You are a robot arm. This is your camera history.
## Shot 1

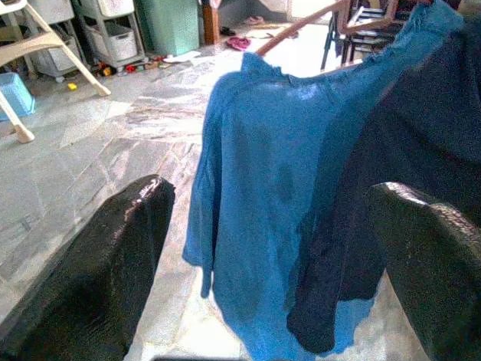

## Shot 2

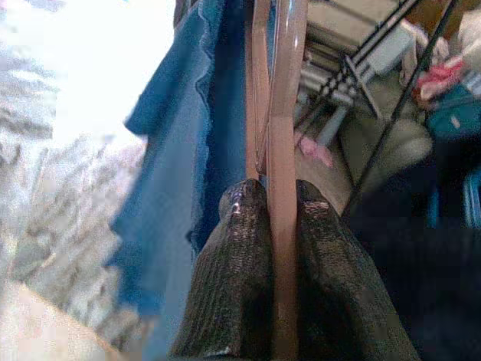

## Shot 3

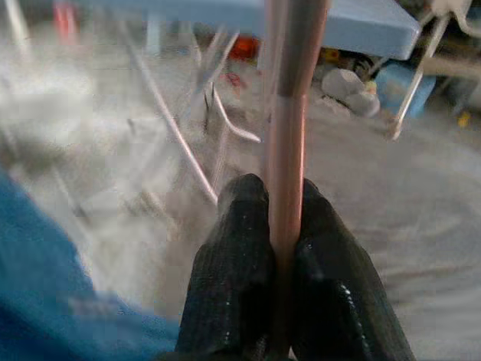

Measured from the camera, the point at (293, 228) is 0.06 m away.
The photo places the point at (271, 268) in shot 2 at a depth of 0.07 m.
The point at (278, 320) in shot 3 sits 0.06 m from the camera.
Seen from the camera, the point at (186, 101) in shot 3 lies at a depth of 0.84 m.
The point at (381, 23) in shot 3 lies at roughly 0.44 m from the camera.
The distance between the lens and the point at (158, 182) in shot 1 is 0.09 m.
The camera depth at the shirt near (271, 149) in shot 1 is 0.32 m.
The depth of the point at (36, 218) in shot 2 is 0.86 m.
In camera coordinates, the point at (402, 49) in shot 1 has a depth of 0.33 m.
